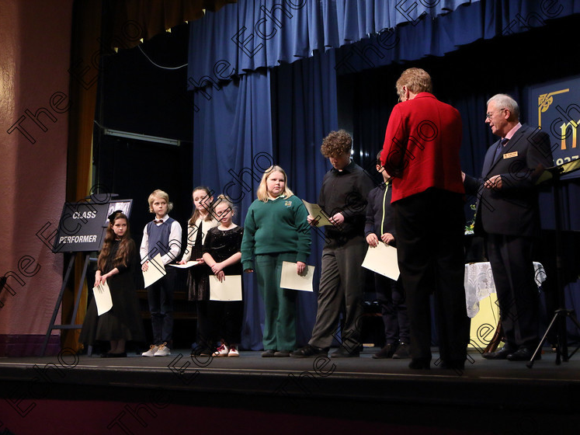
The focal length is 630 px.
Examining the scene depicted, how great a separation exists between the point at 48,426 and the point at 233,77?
409 cm

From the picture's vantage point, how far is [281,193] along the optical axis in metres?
4.55

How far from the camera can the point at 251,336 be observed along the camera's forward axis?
6.08 m

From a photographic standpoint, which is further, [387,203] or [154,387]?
[387,203]

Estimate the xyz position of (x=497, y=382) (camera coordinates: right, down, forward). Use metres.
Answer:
(0.68, 0.54, 2.08)

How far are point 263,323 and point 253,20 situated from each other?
2938 mm

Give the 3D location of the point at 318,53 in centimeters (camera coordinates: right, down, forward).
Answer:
(30, -170, 660)

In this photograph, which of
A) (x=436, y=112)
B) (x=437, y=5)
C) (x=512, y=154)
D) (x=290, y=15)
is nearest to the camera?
(x=436, y=112)

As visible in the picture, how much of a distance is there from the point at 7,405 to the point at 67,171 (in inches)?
114

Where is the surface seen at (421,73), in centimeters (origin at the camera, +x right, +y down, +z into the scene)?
(60, -66, 293)

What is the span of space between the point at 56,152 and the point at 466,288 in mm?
3774

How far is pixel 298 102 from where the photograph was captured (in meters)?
6.64

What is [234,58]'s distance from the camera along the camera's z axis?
6.35 meters

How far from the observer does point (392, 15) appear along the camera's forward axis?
5195 millimetres

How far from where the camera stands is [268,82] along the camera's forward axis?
6.18 meters

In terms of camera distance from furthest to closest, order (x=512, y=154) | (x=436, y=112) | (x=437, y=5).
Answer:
(x=437, y=5), (x=512, y=154), (x=436, y=112)

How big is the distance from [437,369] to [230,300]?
2170 mm

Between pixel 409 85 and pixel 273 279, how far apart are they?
194 centimetres

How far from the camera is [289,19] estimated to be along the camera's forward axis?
231 inches

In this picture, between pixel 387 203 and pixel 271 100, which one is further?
pixel 271 100

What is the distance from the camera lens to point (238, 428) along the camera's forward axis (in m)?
2.66

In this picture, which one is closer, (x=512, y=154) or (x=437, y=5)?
(x=512, y=154)

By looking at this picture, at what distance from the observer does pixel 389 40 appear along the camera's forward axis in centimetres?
656
